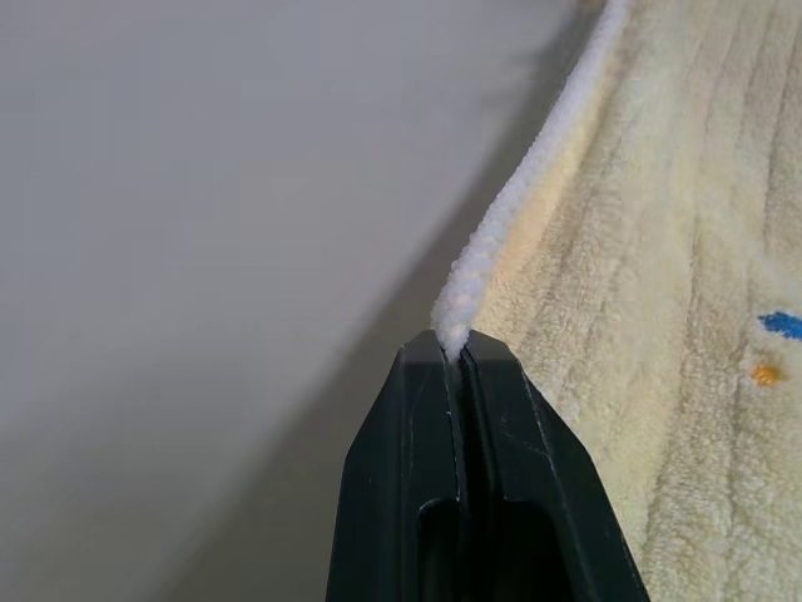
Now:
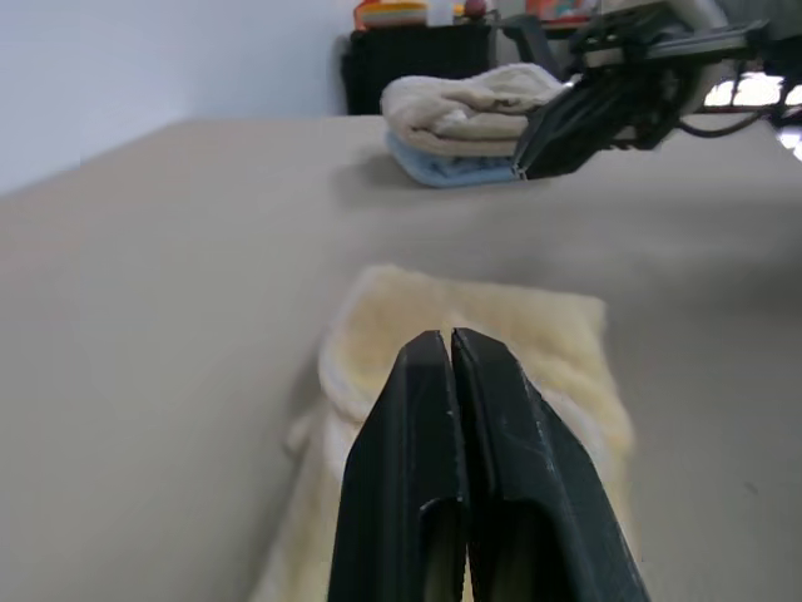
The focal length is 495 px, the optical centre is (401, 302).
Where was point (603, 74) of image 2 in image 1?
out of view
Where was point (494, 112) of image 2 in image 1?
out of view
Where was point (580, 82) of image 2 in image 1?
out of view
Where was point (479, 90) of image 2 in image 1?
out of view
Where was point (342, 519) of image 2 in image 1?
on the gripper
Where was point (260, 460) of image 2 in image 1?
[505, 84]
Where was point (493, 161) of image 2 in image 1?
out of view
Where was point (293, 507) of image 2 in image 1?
[544, 105]
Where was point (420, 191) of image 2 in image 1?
out of view
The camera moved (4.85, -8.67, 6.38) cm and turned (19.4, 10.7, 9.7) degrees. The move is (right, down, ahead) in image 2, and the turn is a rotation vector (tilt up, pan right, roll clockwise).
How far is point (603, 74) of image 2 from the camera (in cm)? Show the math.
Same point in image 1: out of view, so can't triangulate
Depth by eye ≈ 22.1 cm
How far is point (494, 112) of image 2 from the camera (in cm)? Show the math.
Same point in image 1: out of view, so can't triangulate
Depth by eye ≈ 42.9 cm
